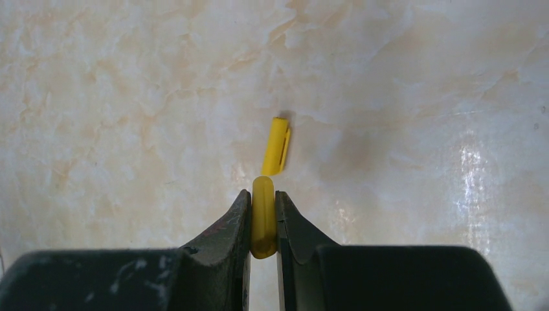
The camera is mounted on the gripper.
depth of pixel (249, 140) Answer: ~21.1 cm
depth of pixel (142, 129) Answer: ~25.7 cm
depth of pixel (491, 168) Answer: ~15.0 cm
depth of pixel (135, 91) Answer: ~25.3 cm
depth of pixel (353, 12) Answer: ~16.6 cm
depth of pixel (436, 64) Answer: ~15.2 cm
